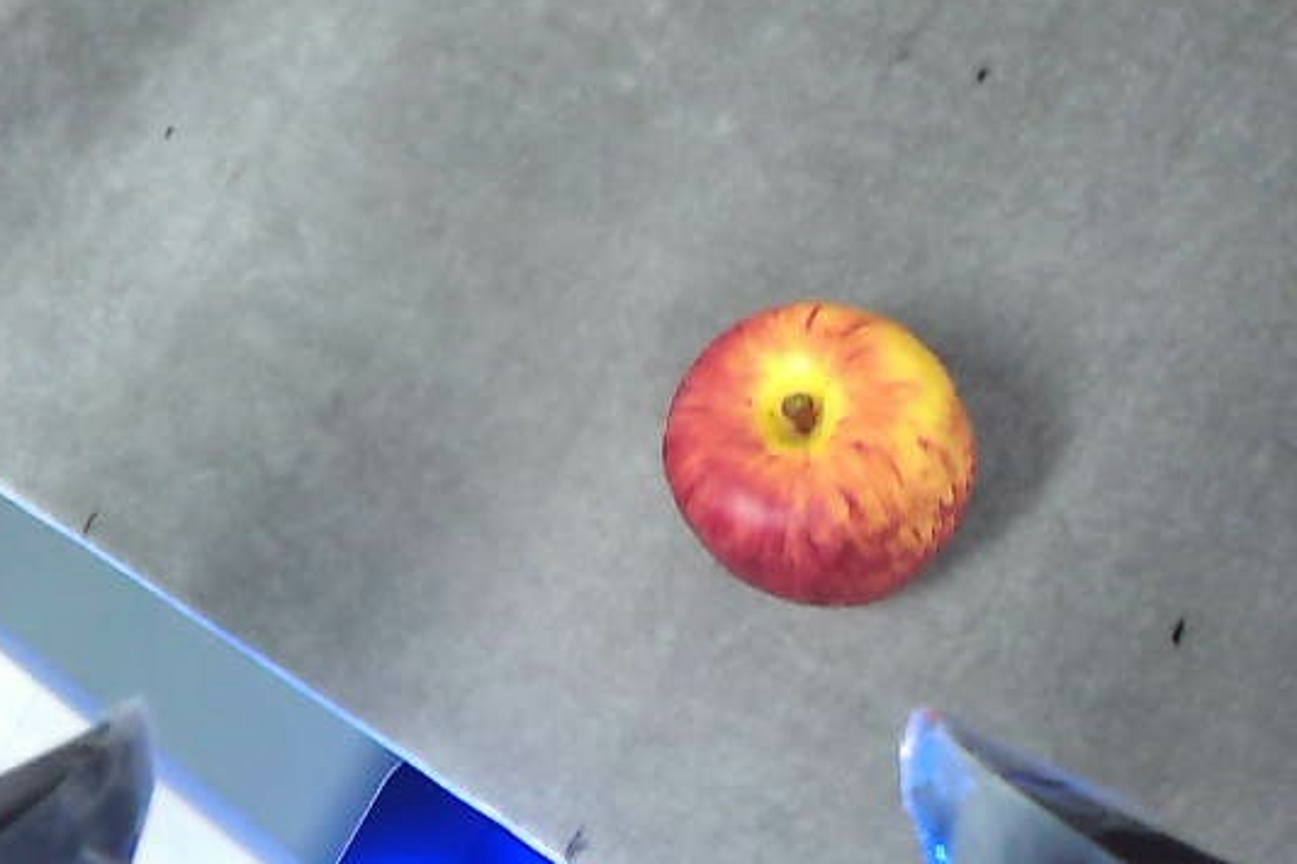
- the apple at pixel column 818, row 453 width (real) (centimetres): 7
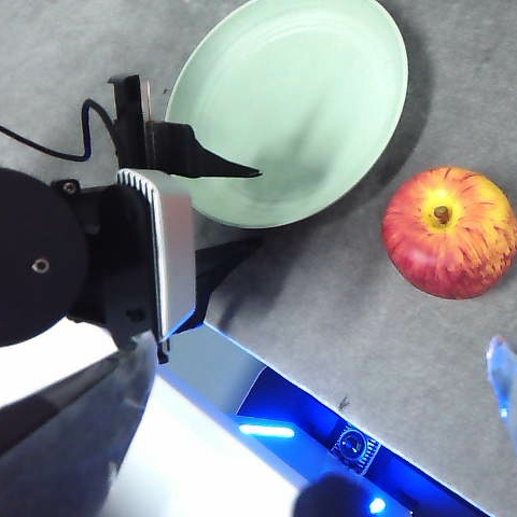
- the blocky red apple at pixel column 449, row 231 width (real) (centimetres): 7
